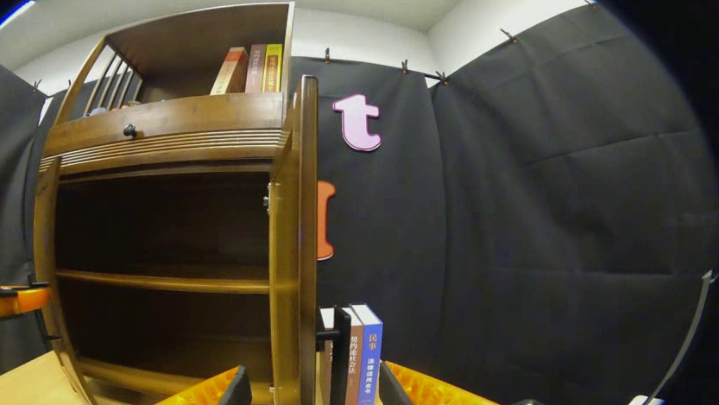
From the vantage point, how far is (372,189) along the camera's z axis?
1073mm

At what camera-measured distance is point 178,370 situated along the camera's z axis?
43.3 centimetres

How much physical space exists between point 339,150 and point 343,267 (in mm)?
504

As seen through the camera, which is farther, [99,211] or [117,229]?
[117,229]

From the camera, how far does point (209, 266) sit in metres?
0.613

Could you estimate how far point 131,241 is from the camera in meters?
0.628

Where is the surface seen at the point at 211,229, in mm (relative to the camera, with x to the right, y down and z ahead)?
(-424, 80, 713)

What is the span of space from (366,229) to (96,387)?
1097 mm

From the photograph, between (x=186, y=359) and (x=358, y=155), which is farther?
(x=358, y=155)

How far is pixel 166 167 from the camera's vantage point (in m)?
0.398

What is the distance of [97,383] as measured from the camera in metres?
0.312

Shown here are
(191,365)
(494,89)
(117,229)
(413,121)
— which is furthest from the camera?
(413,121)

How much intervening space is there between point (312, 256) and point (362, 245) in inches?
34.51

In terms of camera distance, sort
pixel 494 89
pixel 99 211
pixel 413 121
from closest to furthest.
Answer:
1. pixel 99 211
2. pixel 494 89
3. pixel 413 121

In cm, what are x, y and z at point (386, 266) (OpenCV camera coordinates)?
(10.8, 27.3, 103.4)

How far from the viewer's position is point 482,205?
3.330 feet

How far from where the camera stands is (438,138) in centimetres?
124.0

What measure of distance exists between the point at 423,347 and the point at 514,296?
0.477m

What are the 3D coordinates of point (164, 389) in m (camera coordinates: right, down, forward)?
(-0.388, 0.434, 0.335)

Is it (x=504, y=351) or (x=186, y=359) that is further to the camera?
(x=504, y=351)

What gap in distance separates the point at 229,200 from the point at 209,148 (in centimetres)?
35.7

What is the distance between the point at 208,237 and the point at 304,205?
0.686 metres

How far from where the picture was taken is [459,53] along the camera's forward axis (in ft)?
5.781
